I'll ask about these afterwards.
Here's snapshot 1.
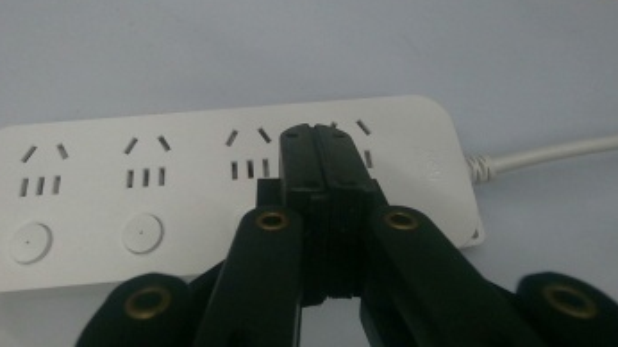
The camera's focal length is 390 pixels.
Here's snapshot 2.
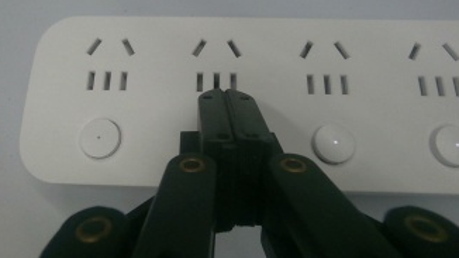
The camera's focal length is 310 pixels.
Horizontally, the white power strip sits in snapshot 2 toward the right.
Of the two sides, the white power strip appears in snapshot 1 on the left.
